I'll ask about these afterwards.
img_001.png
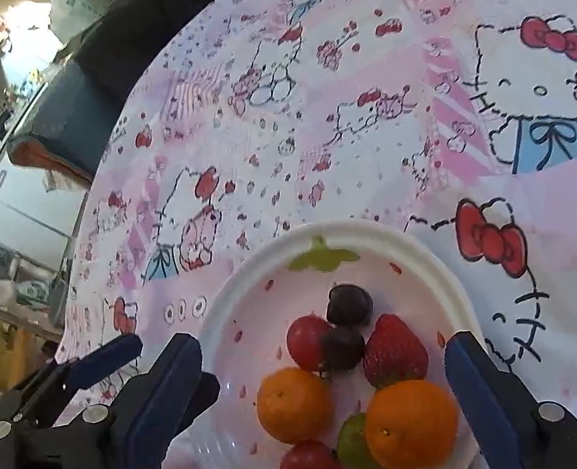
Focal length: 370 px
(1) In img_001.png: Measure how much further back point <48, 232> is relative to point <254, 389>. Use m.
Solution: 1.982
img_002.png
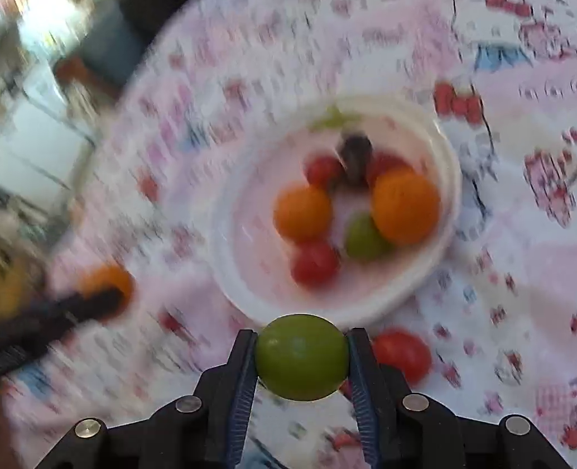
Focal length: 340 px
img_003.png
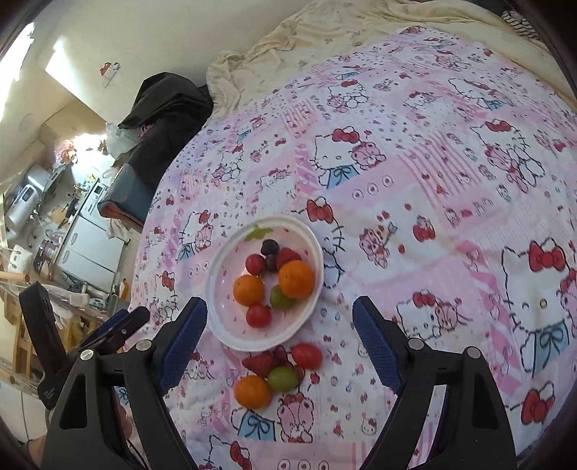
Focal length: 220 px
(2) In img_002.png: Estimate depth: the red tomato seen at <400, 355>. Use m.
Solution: 0.170
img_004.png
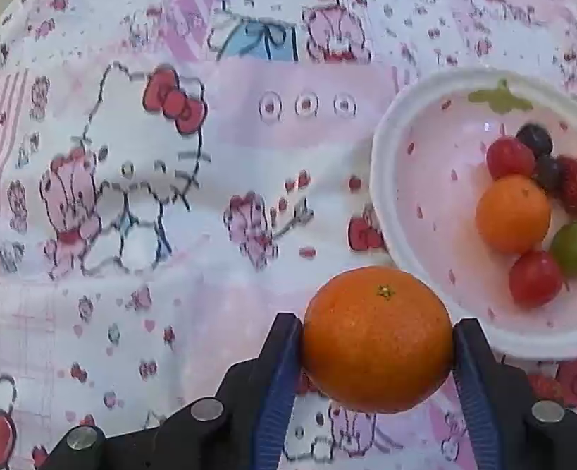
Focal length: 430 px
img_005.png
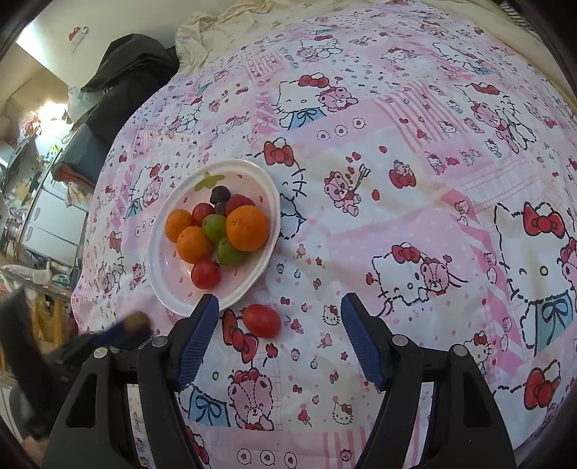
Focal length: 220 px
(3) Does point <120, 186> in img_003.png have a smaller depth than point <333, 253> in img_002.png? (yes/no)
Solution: No
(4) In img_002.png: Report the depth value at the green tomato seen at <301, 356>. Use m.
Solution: 0.105
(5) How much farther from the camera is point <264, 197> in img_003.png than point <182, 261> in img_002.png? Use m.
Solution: 0.063
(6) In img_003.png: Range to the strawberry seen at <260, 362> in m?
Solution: 0.231
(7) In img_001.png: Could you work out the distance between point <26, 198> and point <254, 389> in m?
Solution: 2.640
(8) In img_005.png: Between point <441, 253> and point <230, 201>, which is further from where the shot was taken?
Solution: point <230, 201>
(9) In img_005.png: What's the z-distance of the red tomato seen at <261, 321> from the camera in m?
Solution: 0.182
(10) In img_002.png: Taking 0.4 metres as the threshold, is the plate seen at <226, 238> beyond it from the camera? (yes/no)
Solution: No
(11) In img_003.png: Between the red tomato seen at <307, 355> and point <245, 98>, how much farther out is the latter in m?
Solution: 0.654
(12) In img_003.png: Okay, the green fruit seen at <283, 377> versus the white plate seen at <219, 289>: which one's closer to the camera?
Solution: green fruit
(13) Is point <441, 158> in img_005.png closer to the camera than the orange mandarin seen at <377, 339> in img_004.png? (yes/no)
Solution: No
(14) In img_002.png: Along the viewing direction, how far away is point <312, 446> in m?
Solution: 0.177
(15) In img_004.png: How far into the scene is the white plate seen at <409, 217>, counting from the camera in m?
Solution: 0.240
